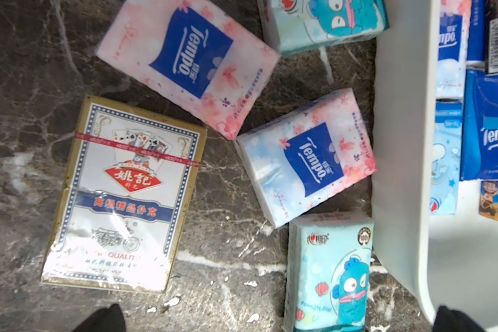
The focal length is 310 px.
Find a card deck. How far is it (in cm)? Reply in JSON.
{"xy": [127, 194], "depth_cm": 15.4}
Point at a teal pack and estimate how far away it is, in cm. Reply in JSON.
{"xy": [328, 273], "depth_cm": 18.5}
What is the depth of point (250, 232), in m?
0.198
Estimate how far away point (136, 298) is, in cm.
17.8
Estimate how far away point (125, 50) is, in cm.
13.9
